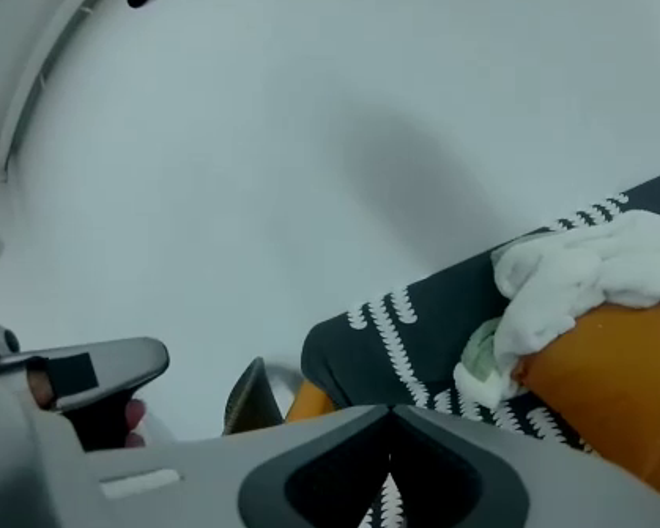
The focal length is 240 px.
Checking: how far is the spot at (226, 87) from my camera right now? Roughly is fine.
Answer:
about 64cm
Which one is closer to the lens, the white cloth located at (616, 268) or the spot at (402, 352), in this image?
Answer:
the white cloth located at (616, 268)
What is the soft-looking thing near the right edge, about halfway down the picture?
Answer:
a white cloth
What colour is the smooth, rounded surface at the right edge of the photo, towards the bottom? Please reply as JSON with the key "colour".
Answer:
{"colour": "orange"}
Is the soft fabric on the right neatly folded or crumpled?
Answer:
It is crumpled and bunched up.
